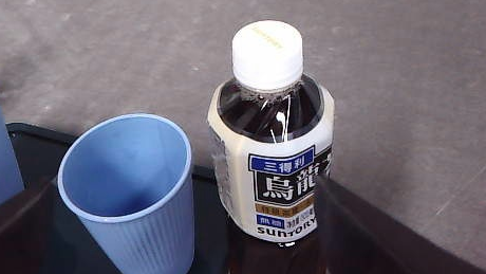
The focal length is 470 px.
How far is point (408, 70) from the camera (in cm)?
47.1
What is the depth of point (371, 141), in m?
0.413
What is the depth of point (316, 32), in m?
0.536
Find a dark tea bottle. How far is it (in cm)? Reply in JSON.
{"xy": [272, 177], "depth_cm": 21.8}
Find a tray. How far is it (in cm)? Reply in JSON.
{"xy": [77, 269], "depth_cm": 35.7}
